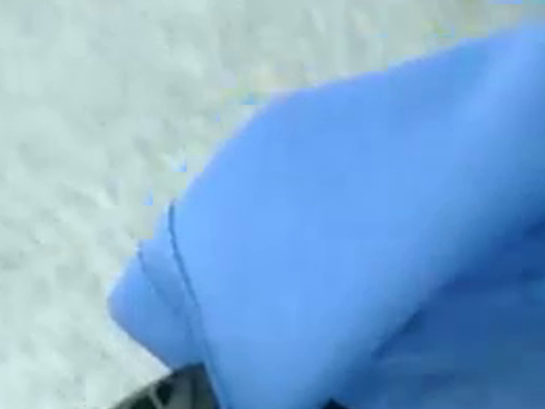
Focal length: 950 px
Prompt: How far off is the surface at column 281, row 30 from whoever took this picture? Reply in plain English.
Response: The surface at column 281, row 30 has a depth from the camera of 0.390 m.

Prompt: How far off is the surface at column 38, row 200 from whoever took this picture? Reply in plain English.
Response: The surface at column 38, row 200 has a depth from the camera of 0.417 m.

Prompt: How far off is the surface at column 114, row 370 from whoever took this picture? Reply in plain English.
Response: The surface at column 114, row 370 has a depth from the camera of 0.378 m.

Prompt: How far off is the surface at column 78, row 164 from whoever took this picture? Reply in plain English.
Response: The surface at column 78, row 164 has a depth from the camera of 0.417 m.

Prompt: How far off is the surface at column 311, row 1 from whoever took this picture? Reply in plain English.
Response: The surface at column 311, row 1 has a depth from the camera of 0.387 m.

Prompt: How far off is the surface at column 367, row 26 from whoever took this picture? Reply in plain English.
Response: The surface at column 367, row 26 has a depth from the camera of 0.372 m.

